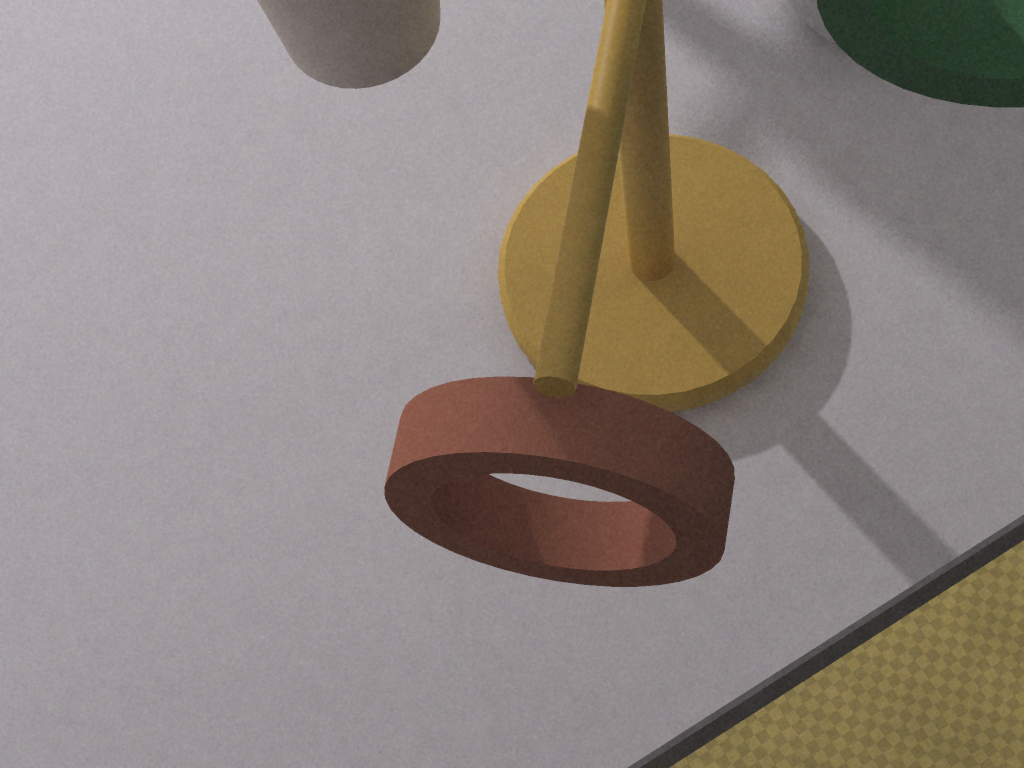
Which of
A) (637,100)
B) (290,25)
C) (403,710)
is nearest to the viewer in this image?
(290,25)

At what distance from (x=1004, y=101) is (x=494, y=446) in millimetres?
177

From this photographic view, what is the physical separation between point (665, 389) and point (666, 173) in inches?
3.56

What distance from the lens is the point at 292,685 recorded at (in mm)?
702

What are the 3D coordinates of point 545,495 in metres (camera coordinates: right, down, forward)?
(0.011, 0.037, 0.610)

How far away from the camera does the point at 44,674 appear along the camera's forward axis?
714mm

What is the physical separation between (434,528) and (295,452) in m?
0.168

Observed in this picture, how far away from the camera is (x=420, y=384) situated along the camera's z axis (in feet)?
2.466

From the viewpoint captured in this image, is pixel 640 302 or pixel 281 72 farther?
pixel 281 72

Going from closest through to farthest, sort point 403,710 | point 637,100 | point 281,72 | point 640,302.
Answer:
1. point 637,100
2. point 403,710
3. point 640,302
4. point 281,72

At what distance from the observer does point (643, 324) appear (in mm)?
737

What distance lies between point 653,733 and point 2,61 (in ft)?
1.408

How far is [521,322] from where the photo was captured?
2.438 feet

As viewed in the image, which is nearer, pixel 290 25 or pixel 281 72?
pixel 290 25

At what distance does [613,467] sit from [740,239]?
0.252 meters

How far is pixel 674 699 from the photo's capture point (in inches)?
26.93

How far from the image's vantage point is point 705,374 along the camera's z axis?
0.725 metres

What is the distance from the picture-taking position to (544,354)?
1.688ft

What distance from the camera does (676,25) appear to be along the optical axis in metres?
0.815

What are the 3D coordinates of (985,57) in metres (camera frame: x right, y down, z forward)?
(0.134, -0.093, 0.526)

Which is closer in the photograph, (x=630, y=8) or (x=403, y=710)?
(x=630, y=8)

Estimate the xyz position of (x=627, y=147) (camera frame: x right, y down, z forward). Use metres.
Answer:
(0.041, -0.084, 0.661)

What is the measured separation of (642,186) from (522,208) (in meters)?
0.096
